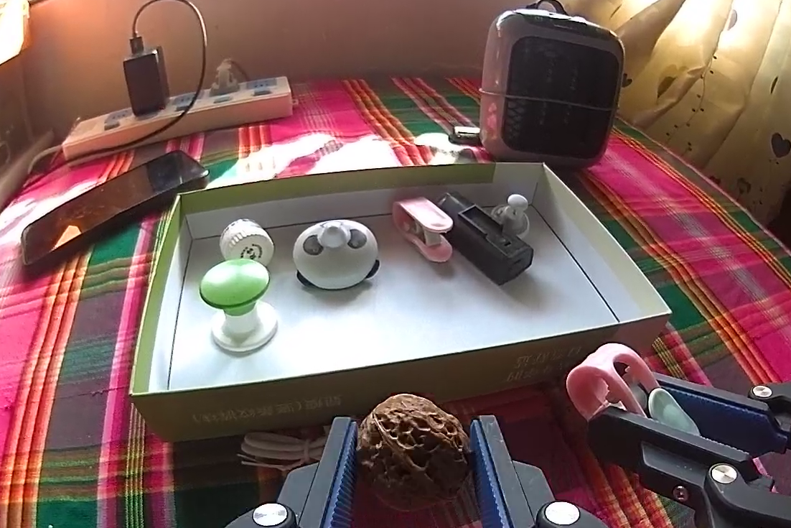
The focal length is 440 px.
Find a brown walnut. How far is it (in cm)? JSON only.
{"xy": [413, 457], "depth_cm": 10.4}
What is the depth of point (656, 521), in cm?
15.5
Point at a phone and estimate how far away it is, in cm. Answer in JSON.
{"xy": [112, 202], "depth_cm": 26.9}
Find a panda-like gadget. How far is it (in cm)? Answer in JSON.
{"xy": [336, 254], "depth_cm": 22.8}
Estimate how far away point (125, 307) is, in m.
0.216
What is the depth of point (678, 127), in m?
0.639
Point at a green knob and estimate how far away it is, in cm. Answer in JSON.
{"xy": [235, 296], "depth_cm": 18.2}
